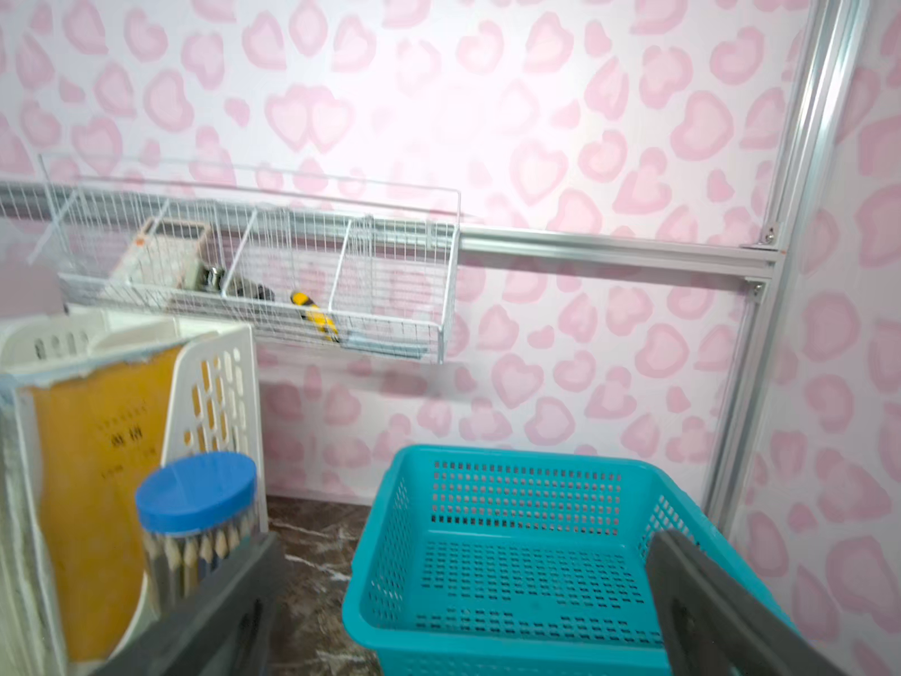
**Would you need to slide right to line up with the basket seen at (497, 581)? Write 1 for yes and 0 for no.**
1

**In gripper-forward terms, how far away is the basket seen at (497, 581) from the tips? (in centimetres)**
21.7 cm

